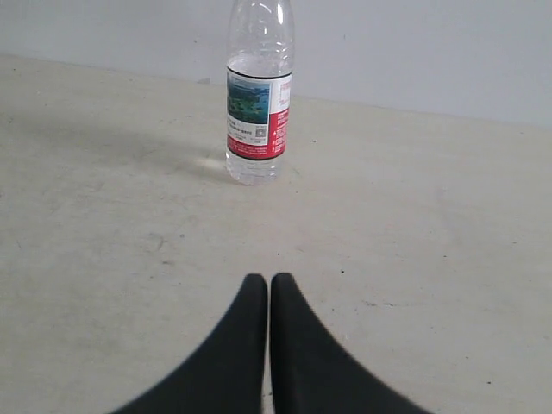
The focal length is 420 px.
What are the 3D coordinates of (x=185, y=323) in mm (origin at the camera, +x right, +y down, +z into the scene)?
(-65, 98, 314)

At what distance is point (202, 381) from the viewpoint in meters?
0.067

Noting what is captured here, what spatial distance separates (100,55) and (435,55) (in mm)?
524

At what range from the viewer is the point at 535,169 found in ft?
1.766

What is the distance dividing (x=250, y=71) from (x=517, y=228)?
310mm

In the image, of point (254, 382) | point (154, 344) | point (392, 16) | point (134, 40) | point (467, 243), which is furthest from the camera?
point (134, 40)

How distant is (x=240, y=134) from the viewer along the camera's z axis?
0.435m

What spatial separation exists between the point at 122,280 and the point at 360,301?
0.626 ft

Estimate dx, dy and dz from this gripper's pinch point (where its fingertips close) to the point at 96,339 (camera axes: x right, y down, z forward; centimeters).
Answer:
(-12.4, 7.3, 17.9)

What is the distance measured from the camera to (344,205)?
0.446 m

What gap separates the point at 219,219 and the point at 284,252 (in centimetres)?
7.5

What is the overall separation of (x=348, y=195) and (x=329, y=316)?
168 mm

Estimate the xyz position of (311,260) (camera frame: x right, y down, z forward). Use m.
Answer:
(0.033, 0.062, 0.376)

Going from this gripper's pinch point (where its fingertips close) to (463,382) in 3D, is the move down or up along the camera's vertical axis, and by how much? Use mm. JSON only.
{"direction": "down", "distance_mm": 99}

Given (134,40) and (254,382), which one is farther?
(134,40)

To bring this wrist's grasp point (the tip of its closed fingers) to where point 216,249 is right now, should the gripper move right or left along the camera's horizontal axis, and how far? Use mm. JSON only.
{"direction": "left", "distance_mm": 51}

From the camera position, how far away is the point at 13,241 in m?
0.371

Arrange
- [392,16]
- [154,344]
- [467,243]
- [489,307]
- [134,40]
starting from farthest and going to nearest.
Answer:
[134,40] → [392,16] → [467,243] → [489,307] → [154,344]

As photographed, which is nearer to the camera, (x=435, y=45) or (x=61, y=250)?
(x=61, y=250)

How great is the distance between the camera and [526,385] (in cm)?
29.1

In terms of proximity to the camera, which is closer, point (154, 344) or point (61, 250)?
point (154, 344)

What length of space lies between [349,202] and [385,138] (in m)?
0.168

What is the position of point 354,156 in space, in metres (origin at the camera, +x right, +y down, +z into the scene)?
(0.100, -0.041, 0.532)

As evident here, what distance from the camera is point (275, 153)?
448mm

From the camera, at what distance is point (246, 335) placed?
83 mm

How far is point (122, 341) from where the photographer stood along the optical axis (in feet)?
0.981

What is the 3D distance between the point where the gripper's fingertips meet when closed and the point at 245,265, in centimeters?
24.9
